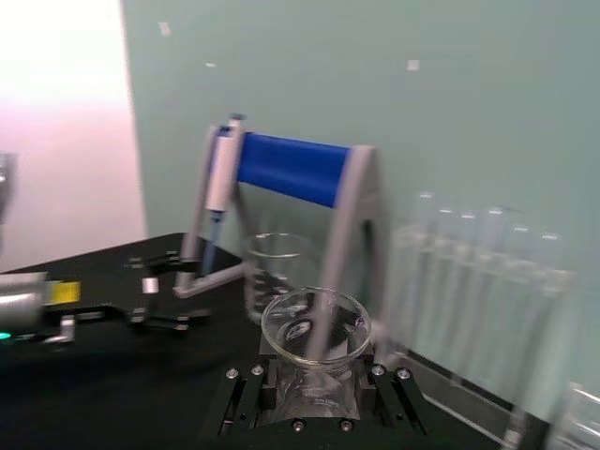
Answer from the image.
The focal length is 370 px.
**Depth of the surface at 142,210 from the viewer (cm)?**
approx. 109.0 centimeters

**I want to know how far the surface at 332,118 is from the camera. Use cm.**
approx. 51.5 centimeters

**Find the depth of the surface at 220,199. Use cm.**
approx. 50.8 centimeters

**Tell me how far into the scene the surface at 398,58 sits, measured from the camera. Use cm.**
approx. 42.5 centimeters

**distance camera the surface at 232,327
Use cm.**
approx. 52.6 centimeters

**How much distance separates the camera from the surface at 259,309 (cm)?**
approx. 52.9 centimeters

